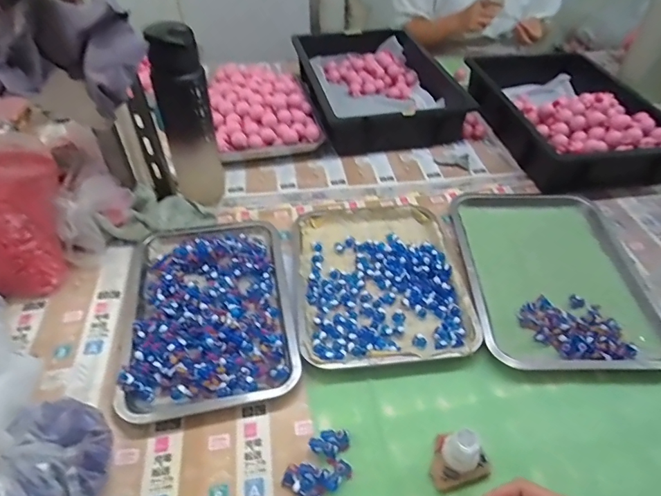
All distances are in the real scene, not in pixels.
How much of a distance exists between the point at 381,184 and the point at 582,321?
0.421 metres

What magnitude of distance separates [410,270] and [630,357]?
312mm

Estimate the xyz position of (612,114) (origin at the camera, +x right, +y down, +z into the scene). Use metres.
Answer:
(0.551, -0.261, 0.826)

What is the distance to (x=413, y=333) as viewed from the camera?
0.603m

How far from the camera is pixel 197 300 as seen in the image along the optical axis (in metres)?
0.606

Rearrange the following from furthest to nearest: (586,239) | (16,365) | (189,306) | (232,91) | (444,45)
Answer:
(444,45) → (232,91) → (586,239) → (189,306) → (16,365)

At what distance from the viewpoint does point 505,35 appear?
124.1 cm

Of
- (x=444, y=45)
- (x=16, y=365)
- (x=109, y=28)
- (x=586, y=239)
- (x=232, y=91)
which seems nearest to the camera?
(x=16, y=365)

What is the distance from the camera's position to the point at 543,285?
647 millimetres

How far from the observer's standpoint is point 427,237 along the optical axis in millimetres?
723

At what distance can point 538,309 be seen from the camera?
615 millimetres

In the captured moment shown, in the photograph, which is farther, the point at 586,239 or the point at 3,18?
the point at 586,239

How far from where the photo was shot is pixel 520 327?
608 mm

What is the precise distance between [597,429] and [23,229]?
76.6 centimetres

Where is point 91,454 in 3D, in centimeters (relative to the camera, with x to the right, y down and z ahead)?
(-23.3, 20.1, 43.9)

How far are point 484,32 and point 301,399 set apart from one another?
1.185m

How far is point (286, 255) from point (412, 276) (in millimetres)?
200

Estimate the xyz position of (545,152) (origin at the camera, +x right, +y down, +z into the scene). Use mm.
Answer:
(380, -170, 754)

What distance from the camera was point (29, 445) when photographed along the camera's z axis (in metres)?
0.413

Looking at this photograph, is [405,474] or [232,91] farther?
[232,91]

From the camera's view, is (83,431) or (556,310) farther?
(556,310)

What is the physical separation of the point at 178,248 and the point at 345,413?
34.6 cm

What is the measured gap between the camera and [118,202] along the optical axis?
723 mm
